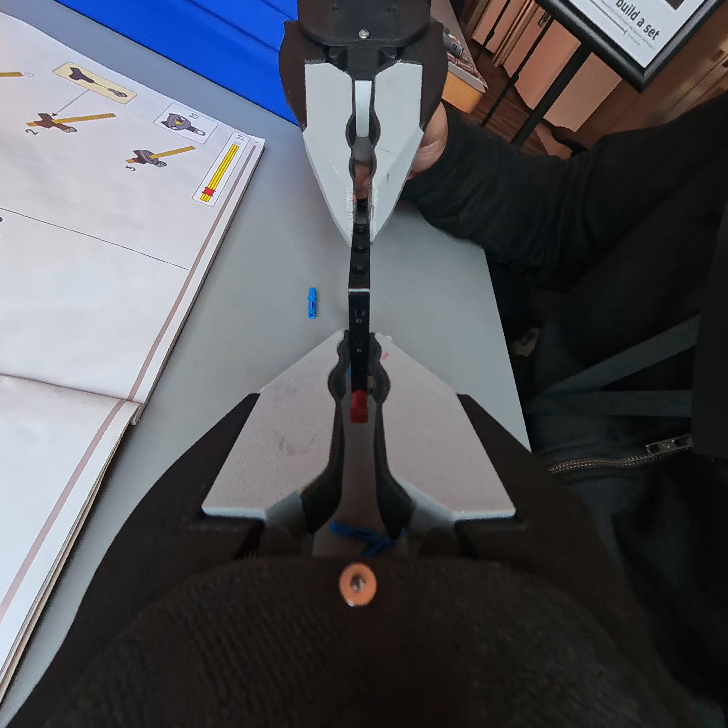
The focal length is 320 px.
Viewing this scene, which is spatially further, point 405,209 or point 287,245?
point 405,209

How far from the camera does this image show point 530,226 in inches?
13.47

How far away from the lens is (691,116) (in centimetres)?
26.5

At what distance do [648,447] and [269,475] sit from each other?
27.4 centimetres

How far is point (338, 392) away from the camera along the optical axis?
0.110 m

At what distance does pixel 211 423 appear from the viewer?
0.152 m

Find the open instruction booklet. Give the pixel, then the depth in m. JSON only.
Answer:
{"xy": [85, 231], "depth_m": 0.169}

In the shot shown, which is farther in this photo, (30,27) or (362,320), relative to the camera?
(30,27)

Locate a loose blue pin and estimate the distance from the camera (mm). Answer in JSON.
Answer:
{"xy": [311, 302], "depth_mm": 212}

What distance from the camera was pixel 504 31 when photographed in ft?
14.429

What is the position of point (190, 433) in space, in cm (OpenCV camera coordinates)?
(-8.1, 3.2, 14.6)

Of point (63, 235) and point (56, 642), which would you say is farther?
point (63, 235)

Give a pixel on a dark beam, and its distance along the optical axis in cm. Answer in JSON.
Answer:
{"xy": [360, 272], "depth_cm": 12.0}

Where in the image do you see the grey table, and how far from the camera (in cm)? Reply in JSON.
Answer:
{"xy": [424, 281], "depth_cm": 28.9}

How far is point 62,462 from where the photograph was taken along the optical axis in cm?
11.3

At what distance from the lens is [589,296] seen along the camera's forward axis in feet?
0.939

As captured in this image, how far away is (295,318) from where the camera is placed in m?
0.205

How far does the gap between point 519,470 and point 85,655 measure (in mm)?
83

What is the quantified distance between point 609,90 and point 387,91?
5.912 meters

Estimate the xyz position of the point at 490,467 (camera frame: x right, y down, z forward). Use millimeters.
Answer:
(29, 24, 74)

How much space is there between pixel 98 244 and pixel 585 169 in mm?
414

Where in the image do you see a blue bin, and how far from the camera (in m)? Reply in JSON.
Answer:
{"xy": [167, 24], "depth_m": 0.275}
